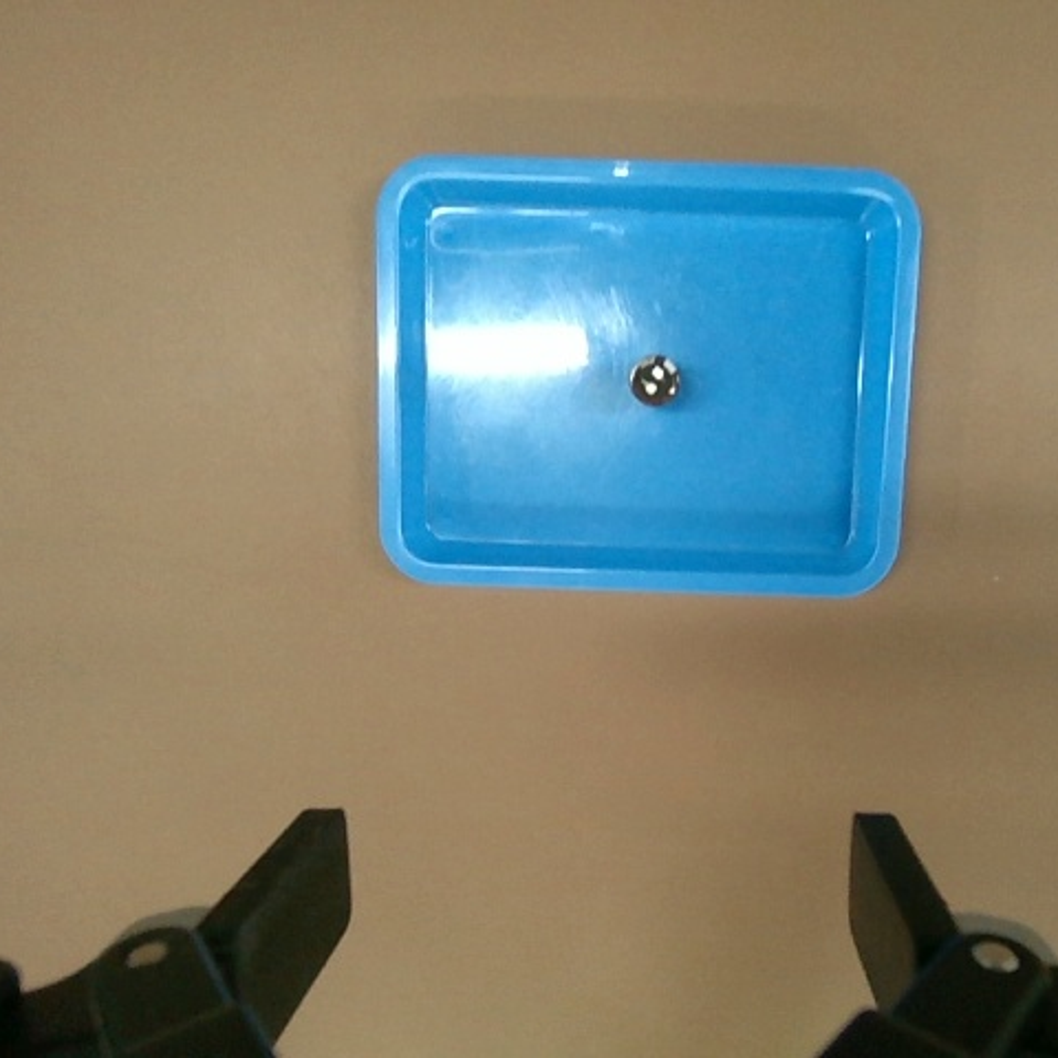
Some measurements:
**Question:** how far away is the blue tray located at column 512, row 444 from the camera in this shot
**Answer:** approx. 565 mm

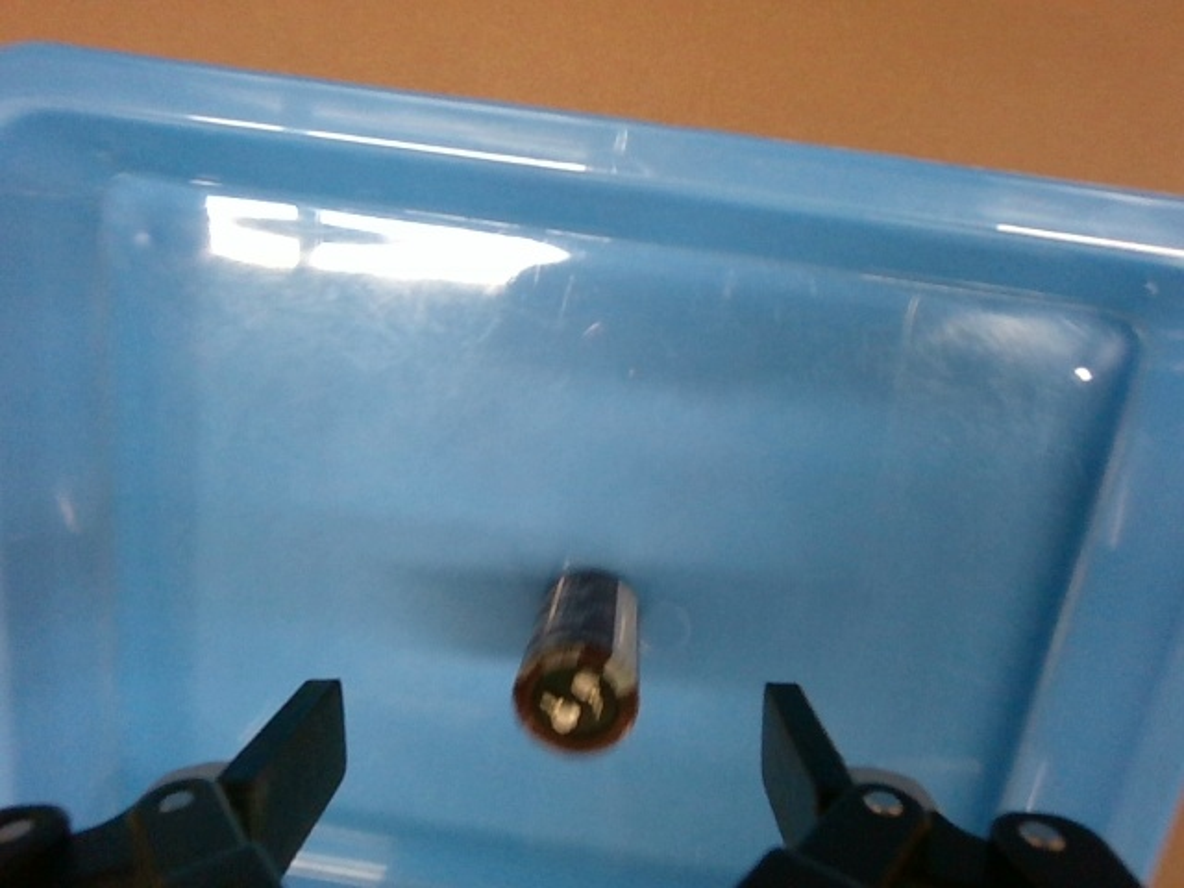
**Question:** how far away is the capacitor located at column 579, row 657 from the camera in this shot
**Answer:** approx. 164 mm

